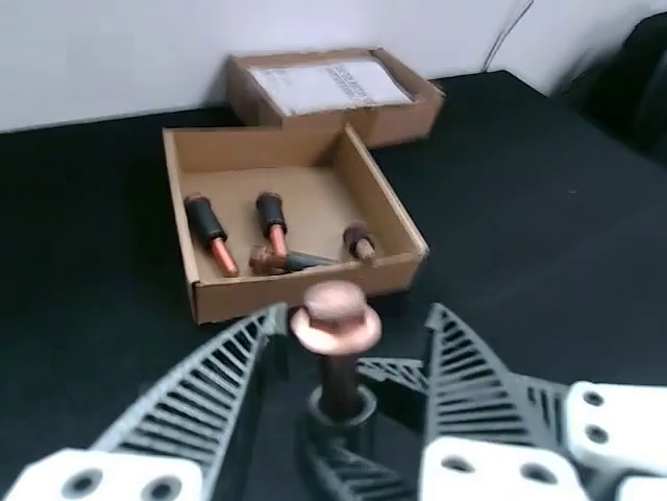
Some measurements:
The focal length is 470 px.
Camera-to-point <602, 269> range? (in mm)
Around 367 mm.
Based on this photo, what's the distance between point <480, 307> and point <602, 269>? (in mm)
Around 118 mm.
I'd like to know the distance between point <548, 272> and point <558, 211>. (in mm)
Around 85 mm.
Of point <83, 157> and point <480, 307>, which is a longer way from the camera?
Point <83, 157>.
